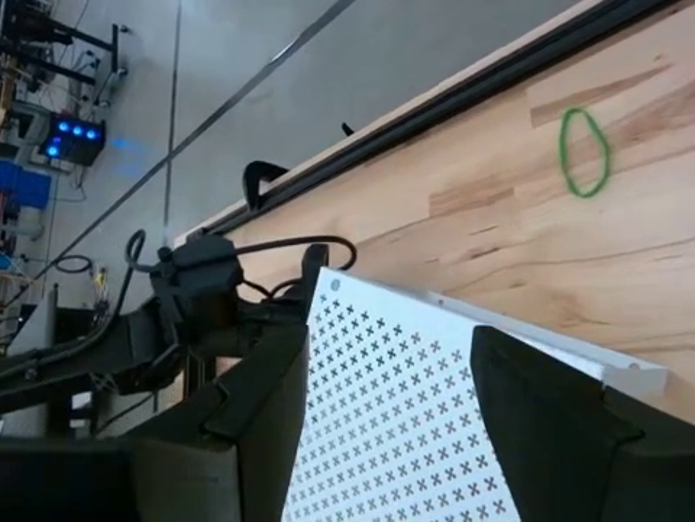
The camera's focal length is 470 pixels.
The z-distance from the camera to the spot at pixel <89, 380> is 0.438 metres.
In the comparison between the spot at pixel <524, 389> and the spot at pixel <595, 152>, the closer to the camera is the spot at pixel <524, 389>.
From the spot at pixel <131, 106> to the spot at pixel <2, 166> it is 1.805 metres.
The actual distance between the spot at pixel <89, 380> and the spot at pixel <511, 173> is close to 0.433 metres.
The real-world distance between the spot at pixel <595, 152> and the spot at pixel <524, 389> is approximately 0.353 metres.
